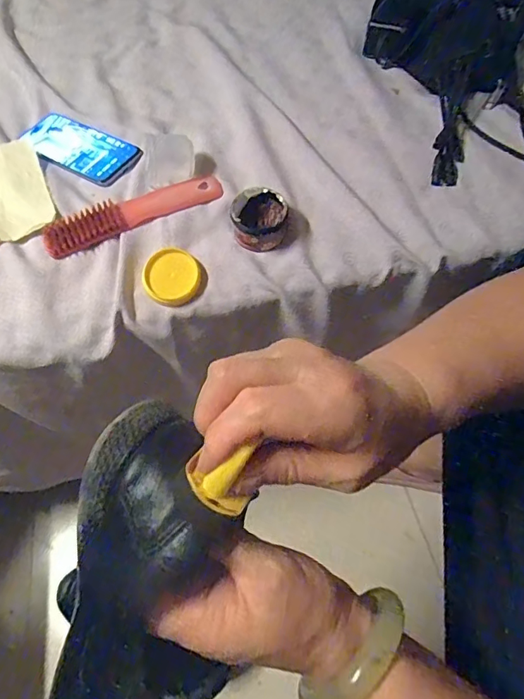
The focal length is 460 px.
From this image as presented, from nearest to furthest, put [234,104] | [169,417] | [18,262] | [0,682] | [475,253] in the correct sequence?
1. [169,417]
2. [18,262]
3. [475,253]
4. [234,104]
5. [0,682]

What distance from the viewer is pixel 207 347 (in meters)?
0.489

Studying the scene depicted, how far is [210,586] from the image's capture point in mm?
248

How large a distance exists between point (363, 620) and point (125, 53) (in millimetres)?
727

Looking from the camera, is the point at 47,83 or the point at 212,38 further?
the point at 212,38

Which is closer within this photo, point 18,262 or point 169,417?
point 169,417

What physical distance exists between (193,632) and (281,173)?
41.3cm

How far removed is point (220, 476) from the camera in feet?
0.738

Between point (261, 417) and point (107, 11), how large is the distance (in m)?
0.824

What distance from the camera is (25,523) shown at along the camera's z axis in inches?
31.39

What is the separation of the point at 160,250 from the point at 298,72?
0.336m

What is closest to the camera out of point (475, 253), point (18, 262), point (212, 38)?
point (18, 262)

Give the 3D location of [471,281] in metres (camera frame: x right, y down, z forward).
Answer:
(0.205, -0.073, 0.490)

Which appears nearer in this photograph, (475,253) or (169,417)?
(169,417)

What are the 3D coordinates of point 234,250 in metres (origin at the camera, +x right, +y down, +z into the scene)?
(-0.028, -0.101, 0.458)

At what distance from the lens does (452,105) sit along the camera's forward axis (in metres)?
0.549

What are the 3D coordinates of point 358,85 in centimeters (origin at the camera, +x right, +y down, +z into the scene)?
(12.5, -34.2, 57.2)

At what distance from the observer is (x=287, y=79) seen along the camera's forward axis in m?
0.565

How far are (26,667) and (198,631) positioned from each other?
0.661m

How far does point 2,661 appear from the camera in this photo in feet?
2.336

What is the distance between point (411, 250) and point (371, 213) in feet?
0.179

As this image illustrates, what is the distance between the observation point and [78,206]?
46.0cm

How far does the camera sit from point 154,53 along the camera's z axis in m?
0.621
